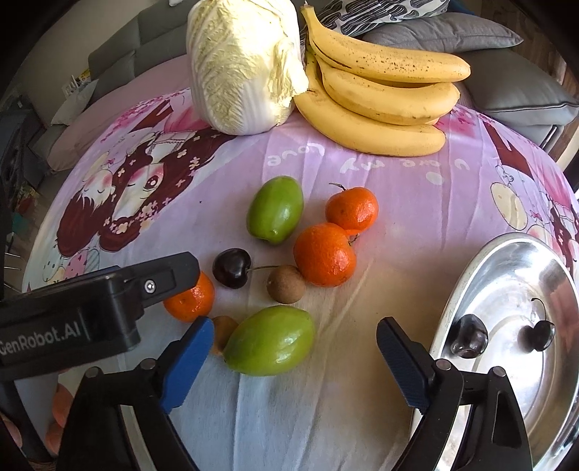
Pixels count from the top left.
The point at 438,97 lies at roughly 14.1cm from the camera.
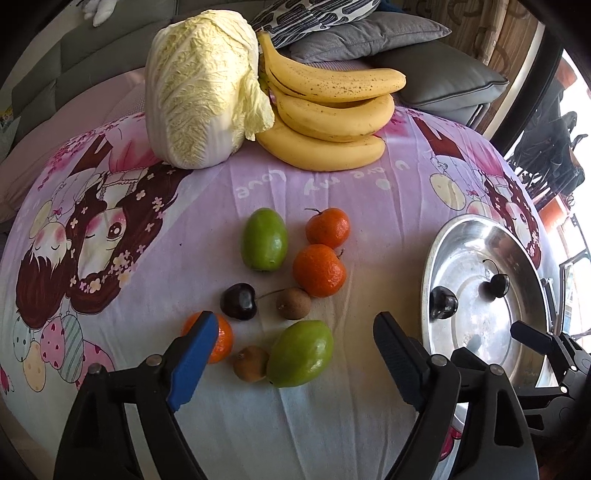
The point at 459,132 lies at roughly 32.5cm from the camera.
